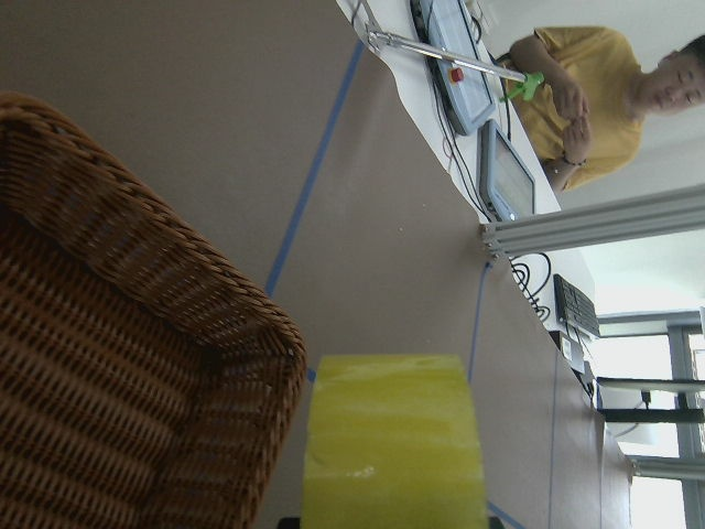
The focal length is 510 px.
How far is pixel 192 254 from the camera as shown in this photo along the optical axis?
309 millimetres

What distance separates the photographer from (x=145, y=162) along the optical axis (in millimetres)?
363

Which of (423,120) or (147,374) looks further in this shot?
(423,120)

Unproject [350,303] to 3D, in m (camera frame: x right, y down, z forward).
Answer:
(-0.002, 0.039, 0.534)

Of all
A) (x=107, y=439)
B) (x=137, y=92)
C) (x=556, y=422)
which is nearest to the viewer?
(x=107, y=439)

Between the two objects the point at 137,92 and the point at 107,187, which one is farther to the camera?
the point at 137,92

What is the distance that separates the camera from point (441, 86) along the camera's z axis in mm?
1033

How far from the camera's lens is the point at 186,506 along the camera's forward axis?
315 millimetres

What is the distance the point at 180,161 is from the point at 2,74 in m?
0.122

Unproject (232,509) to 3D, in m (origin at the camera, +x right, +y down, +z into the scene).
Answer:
(-0.071, 0.145, 0.304)

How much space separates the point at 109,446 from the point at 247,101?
0.297 metres

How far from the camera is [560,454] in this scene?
1.011 meters

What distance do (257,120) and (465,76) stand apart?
0.745 meters

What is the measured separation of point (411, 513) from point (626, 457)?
5.434 ft

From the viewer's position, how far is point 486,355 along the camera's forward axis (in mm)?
794

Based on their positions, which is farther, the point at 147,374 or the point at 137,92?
the point at 137,92

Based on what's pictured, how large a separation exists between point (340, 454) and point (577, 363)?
4.445 feet

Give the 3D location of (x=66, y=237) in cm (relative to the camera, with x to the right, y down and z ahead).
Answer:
(-16.5, -1.7, 29.5)

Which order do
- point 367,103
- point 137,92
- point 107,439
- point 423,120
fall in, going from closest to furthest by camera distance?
point 107,439, point 137,92, point 367,103, point 423,120

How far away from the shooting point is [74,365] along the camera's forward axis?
0.294m

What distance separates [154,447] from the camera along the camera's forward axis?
32.8cm

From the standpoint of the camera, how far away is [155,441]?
1.081ft

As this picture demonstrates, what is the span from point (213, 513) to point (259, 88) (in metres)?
0.349
